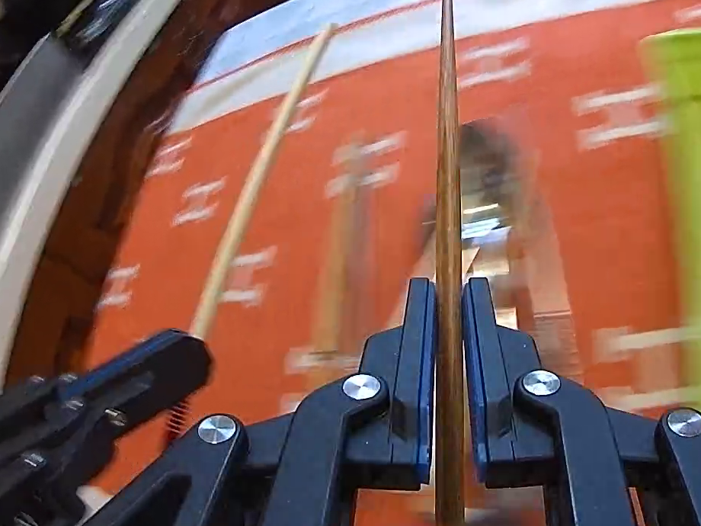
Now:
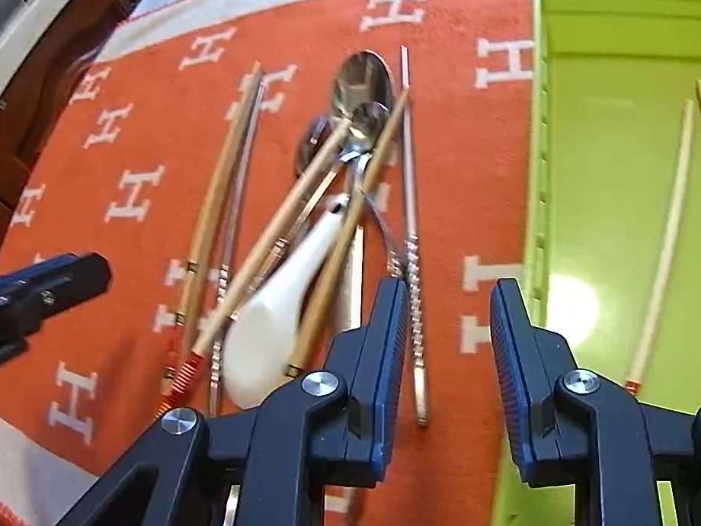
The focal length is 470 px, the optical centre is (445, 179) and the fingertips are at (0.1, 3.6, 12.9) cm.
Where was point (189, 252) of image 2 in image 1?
[311, 339]
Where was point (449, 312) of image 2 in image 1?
[608, 380]
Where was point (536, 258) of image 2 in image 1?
out of view
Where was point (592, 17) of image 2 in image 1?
out of view
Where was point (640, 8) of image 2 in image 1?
out of view
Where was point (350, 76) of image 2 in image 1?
[468, 146]
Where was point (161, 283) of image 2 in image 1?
[283, 373]
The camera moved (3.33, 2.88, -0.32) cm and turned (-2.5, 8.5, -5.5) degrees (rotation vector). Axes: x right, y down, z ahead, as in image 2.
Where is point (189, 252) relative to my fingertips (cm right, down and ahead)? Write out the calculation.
In image 1: (311, 339)
Lens distortion: large, but it has little effect on this depth
Without the rotation = (311, 339) rotated by (2.5, -8.5, 5.5) degrees = (219, 307)
Disparity in y = 307 - 252 = 55 px
Pixels from centre = 307 - 179 = 128 px
Depth = (focal length * move down - pixels from centre * move ahead) / disparity = (470 * 2.88 - 128 * (-0.32)) / 55 = (1353.6 - (-40.96)) / 55 = 1394.56 / 55 = 25.4 cm
Right of the camera: about -15.6 cm
Down from the camera: about 4.4 cm
From the fingertips = (right, down, depth) - fingertips = (-15.6, 4.4, 25.4) - (0.1, 3.6, 12.9) = (-15.7, 0.8, 12.5) cm
Is that point where the fingertips would close? no
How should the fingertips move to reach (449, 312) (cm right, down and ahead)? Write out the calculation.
In image 1: (608, 380)
Lens distortion: too large to triangulate
Depth: about 20.3 cm
Right of the camera: about 0.2 cm
Down from the camera: about 5.9 cm
From the fingertips = (right, down, depth) - fingertips = (0.2, 5.9, 20.3) - (0.1, 3.6, 12.9) = (0.1, 2.3, 7.4) cm
Is that point where the fingertips would close? no
